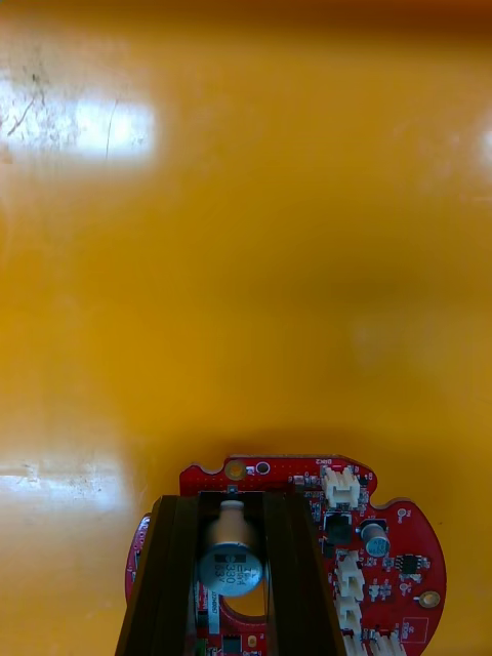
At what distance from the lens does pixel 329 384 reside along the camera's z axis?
0.405 ft

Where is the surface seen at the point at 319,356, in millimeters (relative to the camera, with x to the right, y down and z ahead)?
(25, 11, 120)

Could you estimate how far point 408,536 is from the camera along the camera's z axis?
4.43 inches

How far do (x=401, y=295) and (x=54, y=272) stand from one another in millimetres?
98

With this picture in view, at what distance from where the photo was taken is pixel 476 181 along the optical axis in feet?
0.36

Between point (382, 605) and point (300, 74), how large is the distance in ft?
0.48

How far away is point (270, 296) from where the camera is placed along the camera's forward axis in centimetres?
11.4

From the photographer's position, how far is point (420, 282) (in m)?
0.12

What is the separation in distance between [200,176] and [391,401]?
0.09 metres

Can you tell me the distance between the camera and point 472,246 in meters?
0.11

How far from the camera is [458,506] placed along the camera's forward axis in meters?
0.14

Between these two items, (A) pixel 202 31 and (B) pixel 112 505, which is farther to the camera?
(B) pixel 112 505

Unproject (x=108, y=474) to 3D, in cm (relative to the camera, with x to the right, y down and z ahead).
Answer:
(-4.1, 4.9, 12.7)

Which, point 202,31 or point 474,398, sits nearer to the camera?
point 202,31

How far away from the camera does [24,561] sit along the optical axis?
0.14 meters

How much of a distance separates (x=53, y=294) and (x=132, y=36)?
2.65 inches

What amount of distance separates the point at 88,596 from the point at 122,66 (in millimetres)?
167

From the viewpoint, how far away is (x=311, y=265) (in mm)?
113

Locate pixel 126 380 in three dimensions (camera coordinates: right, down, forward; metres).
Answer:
(-0.032, 0.018, 0.118)

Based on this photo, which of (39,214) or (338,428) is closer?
(39,214)

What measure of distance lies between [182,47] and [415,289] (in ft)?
0.29
